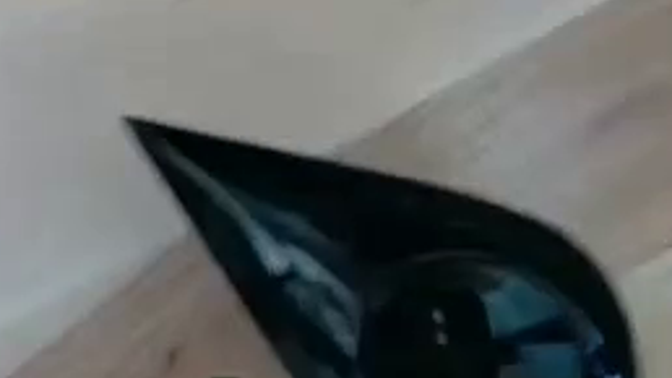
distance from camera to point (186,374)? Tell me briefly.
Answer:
Approximately 13.9 cm.
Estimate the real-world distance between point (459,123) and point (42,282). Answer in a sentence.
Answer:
They're about 7.6 cm apart.
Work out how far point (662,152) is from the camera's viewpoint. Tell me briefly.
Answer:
Roughly 15.6 cm.
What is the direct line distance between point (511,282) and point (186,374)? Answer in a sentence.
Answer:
It's about 5.5 cm.
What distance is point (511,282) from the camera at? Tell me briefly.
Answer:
Approximately 13.5 cm.
